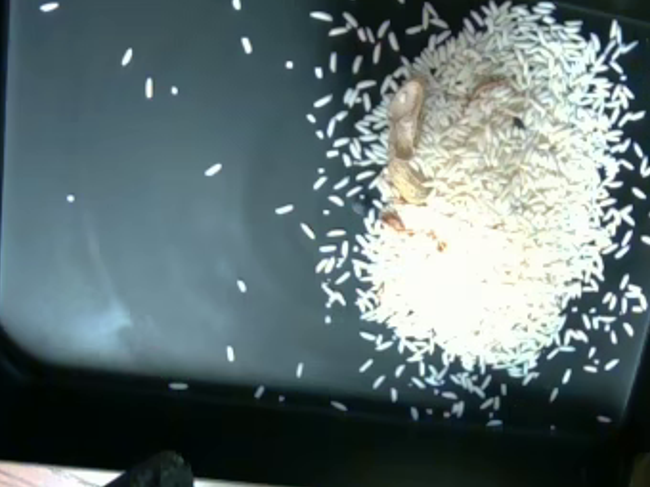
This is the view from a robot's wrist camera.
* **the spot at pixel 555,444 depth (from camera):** 245 millimeters
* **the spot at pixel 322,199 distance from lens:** 228 millimeters
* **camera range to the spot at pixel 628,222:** 229 millimeters
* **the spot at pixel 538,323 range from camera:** 237 millimeters
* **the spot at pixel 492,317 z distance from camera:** 235 millimeters
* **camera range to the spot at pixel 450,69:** 217 millimeters
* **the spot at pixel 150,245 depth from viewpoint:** 233 millimeters
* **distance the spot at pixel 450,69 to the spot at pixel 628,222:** 91 millimeters
